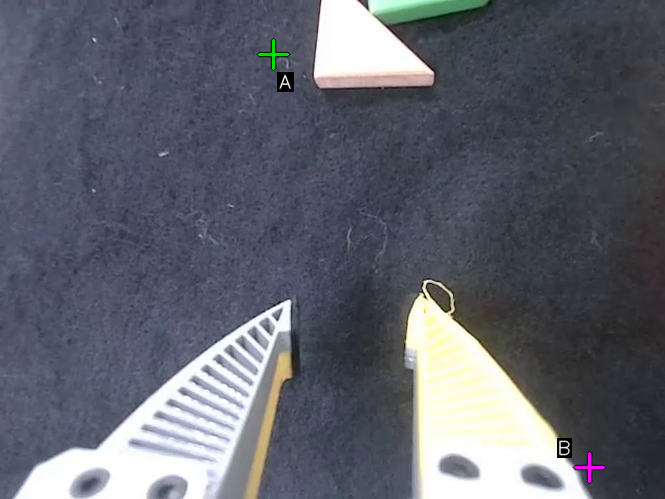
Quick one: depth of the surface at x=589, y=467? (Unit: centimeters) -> 12.0cm from the camera.
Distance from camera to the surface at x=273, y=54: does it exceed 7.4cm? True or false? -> True.
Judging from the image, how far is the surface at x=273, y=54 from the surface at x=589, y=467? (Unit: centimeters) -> About 14.7cm, straight-line.
